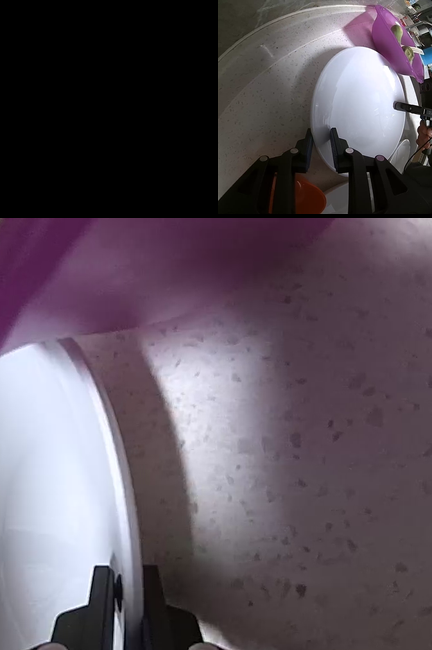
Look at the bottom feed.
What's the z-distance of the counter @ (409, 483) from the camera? 7.9 cm
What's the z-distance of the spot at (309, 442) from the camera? 9.7 cm
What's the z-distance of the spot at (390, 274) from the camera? 8.4 cm
